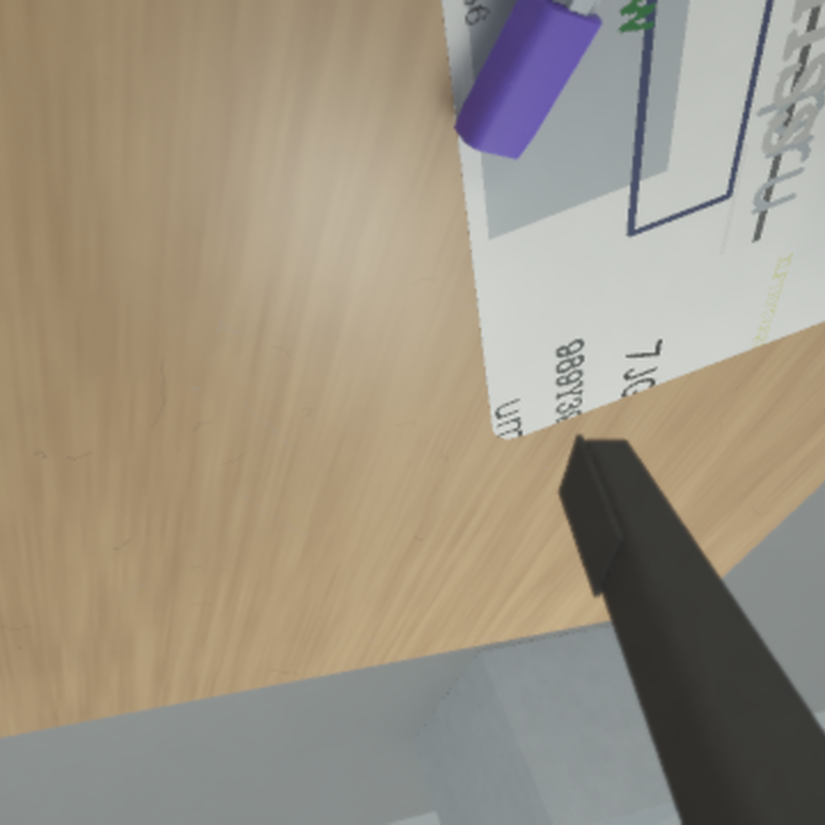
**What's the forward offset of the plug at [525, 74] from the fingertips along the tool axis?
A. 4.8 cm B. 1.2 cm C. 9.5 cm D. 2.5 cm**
C

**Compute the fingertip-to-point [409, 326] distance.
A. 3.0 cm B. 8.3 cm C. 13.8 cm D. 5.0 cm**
C

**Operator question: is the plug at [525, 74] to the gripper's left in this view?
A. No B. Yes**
A

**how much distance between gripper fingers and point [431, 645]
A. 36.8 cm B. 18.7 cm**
A

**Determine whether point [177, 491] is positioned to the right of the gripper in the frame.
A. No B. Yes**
A

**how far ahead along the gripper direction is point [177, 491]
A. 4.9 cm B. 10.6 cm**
B

